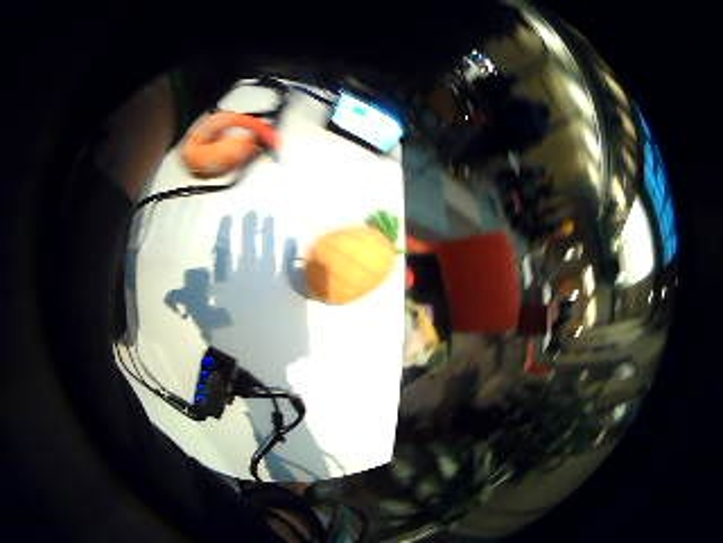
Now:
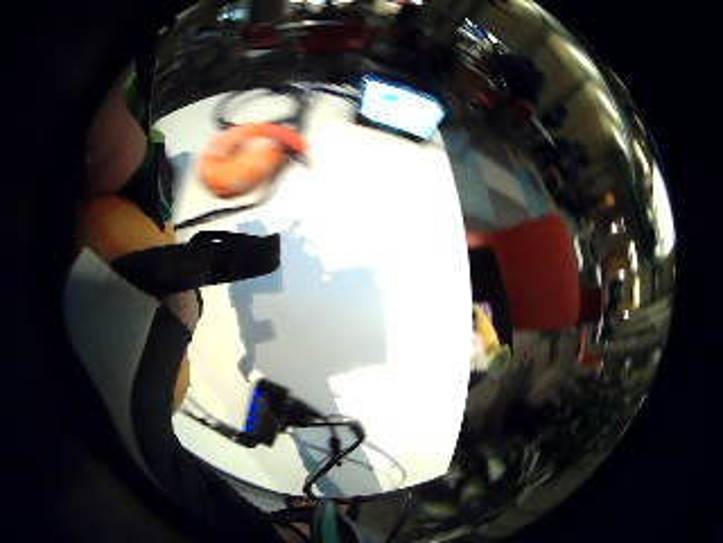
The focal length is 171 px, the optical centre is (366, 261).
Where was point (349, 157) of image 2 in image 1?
[314, 158]
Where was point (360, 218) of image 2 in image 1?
[315, 212]
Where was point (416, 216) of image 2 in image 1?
[365, 217]
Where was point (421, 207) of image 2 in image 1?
[370, 210]
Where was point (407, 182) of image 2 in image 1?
[362, 187]
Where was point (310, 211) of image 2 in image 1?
[272, 201]
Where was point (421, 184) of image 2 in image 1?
[374, 191]
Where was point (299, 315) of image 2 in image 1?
[251, 292]
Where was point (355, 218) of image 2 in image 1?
[311, 212]
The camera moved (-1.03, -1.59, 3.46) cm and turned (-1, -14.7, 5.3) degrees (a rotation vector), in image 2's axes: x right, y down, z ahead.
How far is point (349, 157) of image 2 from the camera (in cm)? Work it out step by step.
Match in image 1: (314, 158)
Lens distortion: too large to triangulate
Depth by eye ≈ 23.6 cm
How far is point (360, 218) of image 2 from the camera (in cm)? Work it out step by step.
Match in image 1: (315, 212)
Lens distortion: small
Without the rotation = (315, 212) rotated by (1, 14.7, -5.3) degrees = (356, 214)
Parallax in x = 356 - 360 = -4 px, too small to triangulate
Depth by eye ≈ 22.0 cm
